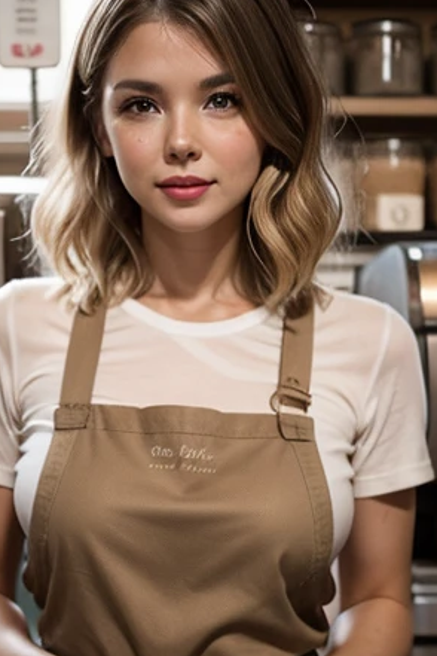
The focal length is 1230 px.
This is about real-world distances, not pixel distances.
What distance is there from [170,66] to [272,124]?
0.12 metres

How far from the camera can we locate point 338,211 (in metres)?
1.41

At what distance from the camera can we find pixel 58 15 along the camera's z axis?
181 cm

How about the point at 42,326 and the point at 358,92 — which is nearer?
the point at 42,326

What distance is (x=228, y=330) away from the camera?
53.9 inches

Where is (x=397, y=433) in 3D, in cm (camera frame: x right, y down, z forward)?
(20, 12, 137)

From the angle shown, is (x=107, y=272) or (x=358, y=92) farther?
(x=358, y=92)

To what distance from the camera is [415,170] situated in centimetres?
199

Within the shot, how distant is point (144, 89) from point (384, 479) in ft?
1.61

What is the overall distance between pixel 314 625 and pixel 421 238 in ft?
2.81

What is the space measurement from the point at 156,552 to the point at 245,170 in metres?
0.41

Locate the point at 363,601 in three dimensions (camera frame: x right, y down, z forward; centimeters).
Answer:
(16, 31, 139)

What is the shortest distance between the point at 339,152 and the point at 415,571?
595 millimetres

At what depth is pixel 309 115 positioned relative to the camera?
1.34m

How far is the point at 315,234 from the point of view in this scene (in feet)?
4.57

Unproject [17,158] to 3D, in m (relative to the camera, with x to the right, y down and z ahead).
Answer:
(-0.35, -0.30, 2.17)

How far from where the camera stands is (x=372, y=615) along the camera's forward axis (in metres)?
1.35

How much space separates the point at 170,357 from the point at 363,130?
2.95 ft

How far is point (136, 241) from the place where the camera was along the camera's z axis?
1.44 metres

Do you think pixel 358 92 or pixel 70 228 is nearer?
pixel 70 228

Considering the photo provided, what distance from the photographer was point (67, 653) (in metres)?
1.29
